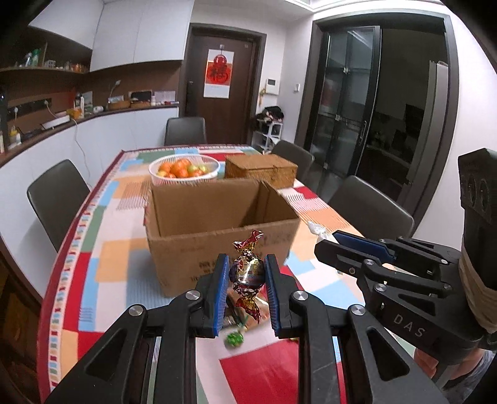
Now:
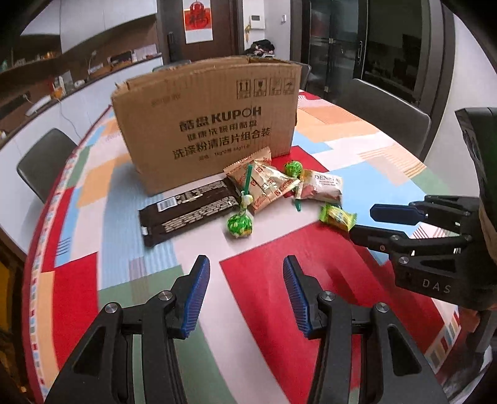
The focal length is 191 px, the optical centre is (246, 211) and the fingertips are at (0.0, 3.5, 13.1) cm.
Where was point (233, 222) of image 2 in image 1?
[230, 338]
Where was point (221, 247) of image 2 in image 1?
[221, 349]
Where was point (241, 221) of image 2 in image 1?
[237, 338]
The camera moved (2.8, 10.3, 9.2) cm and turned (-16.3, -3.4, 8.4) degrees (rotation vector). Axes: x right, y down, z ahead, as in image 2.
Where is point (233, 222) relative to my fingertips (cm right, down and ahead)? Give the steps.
In image 1: (230, 338)
Lens distortion: too large to triangulate
Depth by eye ~ 18.8 cm
Right of the camera = (x - centre x) * depth / focal length = (233 - 246) * 18.8 / 191 = -1.3 cm
Down from the camera = (y - centre y) * depth / focal length = (222 - 211) * 18.8 / 191 = 1.1 cm
From the fingertips = (right, down, depth) - fingertips = (-1.3, 1.1, 18.8) - (0.0, 3.5, 13.1) = (-1.3, -2.4, 5.7) cm
If I closed now, would that point be between the fingertips? no
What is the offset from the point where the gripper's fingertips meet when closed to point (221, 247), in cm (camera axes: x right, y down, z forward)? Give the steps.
In image 1: (221, 349)
Lens distortion: too large to triangulate
Depth by eye ~ 18.9 cm
Right of the camera = (x - centre x) * depth / focal length = (221 - 246) * 18.9 / 191 = -2.5 cm
Down from the camera = (y - centre y) * depth / focal length = (247 - 211) * 18.9 / 191 = 3.6 cm
From the fingertips = (right, down, depth) - fingertips = (-2.5, 3.6, 18.9) - (0.0, 3.5, 13.1) = (-2.5, 0.1, 5.8) cm
If I closed now, would that point be between the fingertips? no
